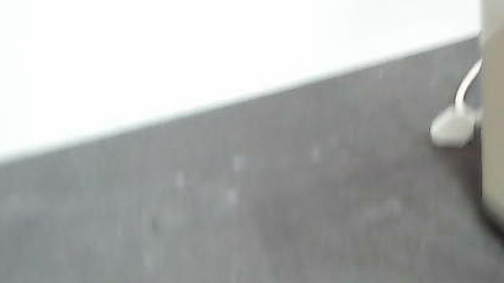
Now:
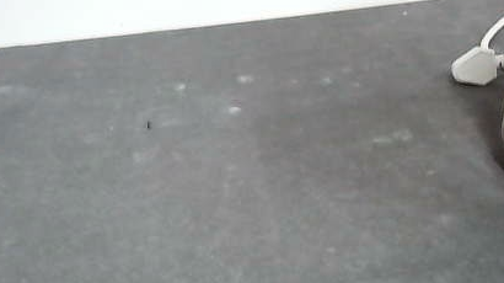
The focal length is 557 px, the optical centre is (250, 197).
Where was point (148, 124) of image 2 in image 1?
[153, 223]
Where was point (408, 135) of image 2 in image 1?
[398, 206]
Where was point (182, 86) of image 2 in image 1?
[182, 178]
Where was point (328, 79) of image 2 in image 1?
[317, 153]
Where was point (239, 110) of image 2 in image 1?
[237, 196]
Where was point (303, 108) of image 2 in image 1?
[296, 188]
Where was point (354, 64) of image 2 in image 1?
[340, 135]
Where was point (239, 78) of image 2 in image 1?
[234, 162]
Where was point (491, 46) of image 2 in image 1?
[465, 100]
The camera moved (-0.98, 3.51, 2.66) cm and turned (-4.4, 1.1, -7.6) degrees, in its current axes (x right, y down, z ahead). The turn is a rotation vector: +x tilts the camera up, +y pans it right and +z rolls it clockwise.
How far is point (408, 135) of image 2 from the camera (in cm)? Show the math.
Match in image 1: (398, 206)
Lens distortion: small
With the camera's turn undone = (398, 206) rotated by (4.4, -1.1, 7.6) degrees = (387, 182)
Disparity in y = 182 - 135 = 47 px
Pixels from centre = 182 - 197 = -15 px
Depth = (focal length * move down - pixels from centre * move ahead) / disparity = (557 * 3.51 - (-15) * 2.66) / 47 = (1955.07 - (-39.9)) / 47 = 1994.97 / 47 = 42.4 cm
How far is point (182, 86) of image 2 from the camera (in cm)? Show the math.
Match in image 1: (182, 178)
Lens distortion: small
With the camera's turn undone = (182, 178) rotated by (4.4, -1.1, 7.6) degrees = (177, 125)
Disparity in y = 125 - 86 = 39 px
Pixels from centre = 125 - 197 = -72 px
Depth = (focal length * move down - pixels from centre * move ahead) / disparity = (557 * 3.51 - (-72) * 2.66) / 39 = (1955.07 - (-191.52)) / 39 = 2146.59 / 39 = 55.0 cm
